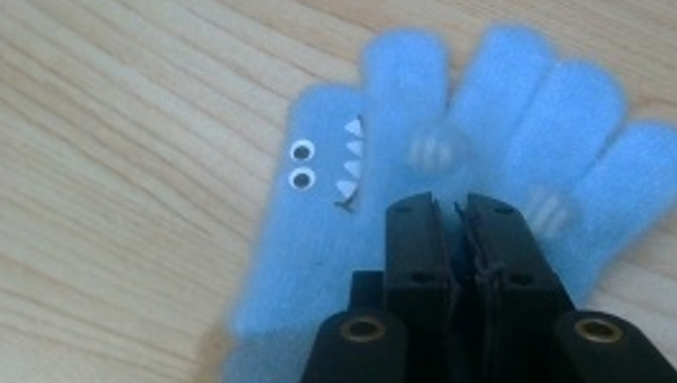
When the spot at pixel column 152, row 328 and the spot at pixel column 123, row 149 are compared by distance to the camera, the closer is the spot at pixel column 152, row 328.
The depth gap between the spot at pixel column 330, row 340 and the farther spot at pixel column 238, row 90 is 7.1 centimetres.
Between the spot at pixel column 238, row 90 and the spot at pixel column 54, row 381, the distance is 7.5 centimetres.
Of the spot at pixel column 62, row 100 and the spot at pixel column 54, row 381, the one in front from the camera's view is the spot at pixel column 54, row 381.
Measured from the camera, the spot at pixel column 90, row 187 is 13.0 centimetres away.
